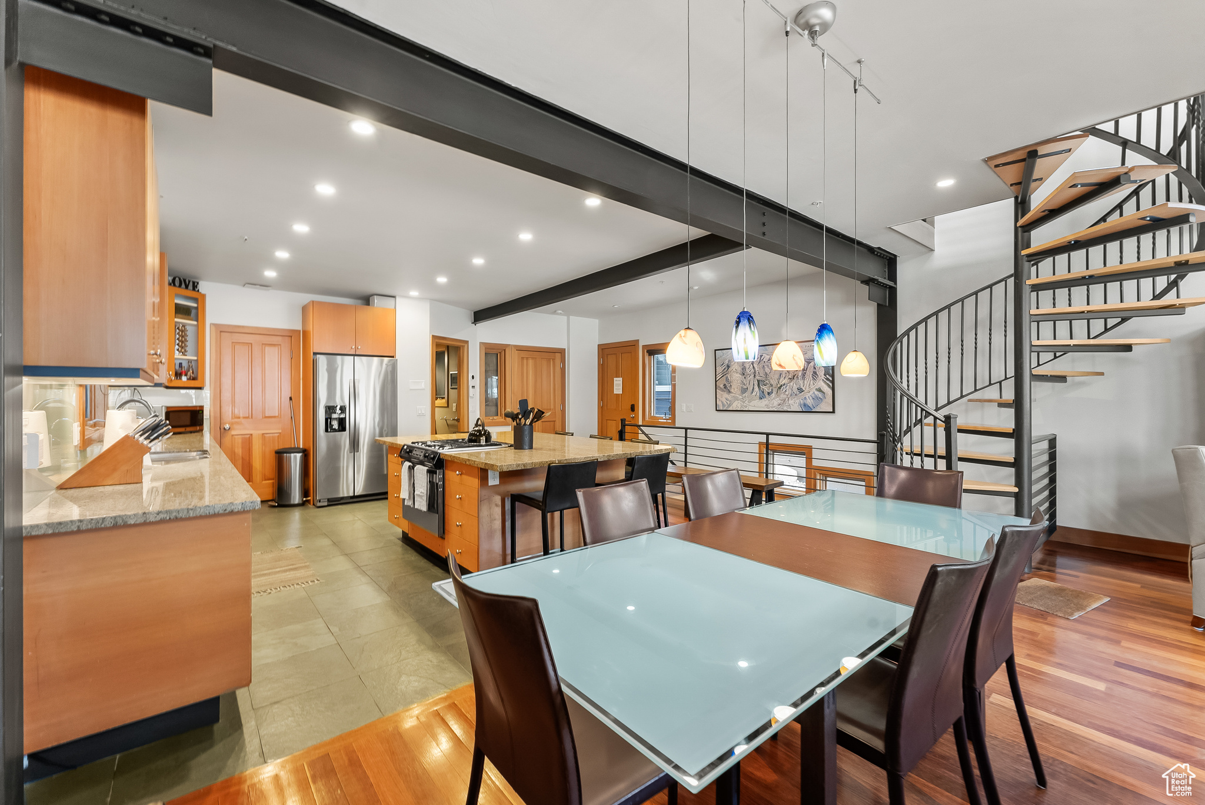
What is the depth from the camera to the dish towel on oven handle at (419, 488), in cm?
368.9
